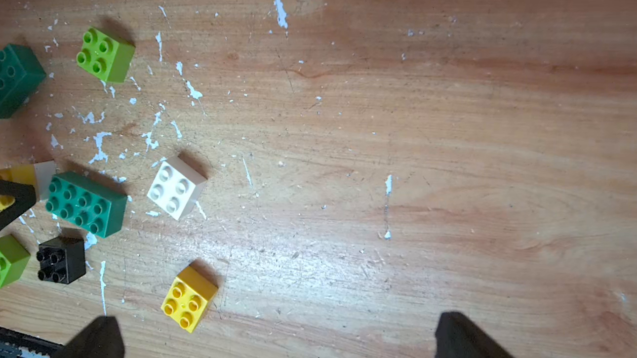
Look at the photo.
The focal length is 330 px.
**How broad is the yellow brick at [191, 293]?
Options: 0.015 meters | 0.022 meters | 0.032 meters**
0.032 meters

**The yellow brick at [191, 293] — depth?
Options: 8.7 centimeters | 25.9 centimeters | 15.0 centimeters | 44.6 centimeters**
25.9 centimeters

